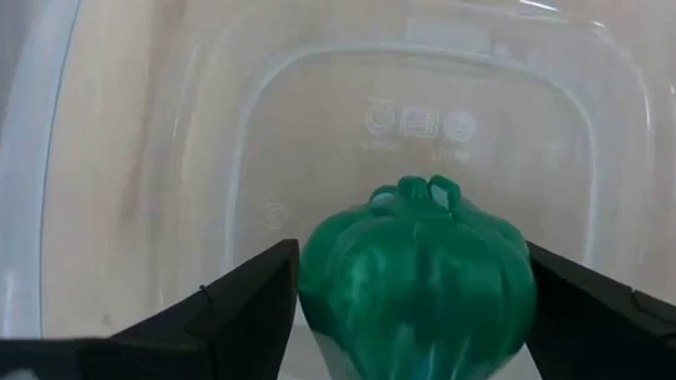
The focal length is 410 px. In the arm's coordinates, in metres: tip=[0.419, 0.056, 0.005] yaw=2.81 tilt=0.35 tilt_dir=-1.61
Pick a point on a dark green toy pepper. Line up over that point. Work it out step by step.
Dark green toy pepper: at (416, 283)
Spot straight below the gripper: (400, 254)
Offset right in the picture ≈ 0.004 m
Offset up in the picture ≈ 0.001 m
Picture right, in the arm's axes = (cos(yaw), sin(yaw)) = (cos(2.81), sin(2.81)) = (-0.946, 0.326)
Picture up, in the arm's axes = (-sin(yaw), cos(yaw)) = (-0.326, -0.946)
Move = offset right × picture right + offset up × picture up = 0.004 × (-0.946, 0.326) + 0.001 × (-0.326, -0.946) = (-0.004, 0.000) m
Goal = tip + move = (0.419, 0.056) + (-0.004, 0.000) = (0.415, 0.056) m
Length of the move = √((-0.004)² + 0.000²) = 0.004 m
Lined up before the move (within 0.02 m)? 0.004 < 0.02, so yes
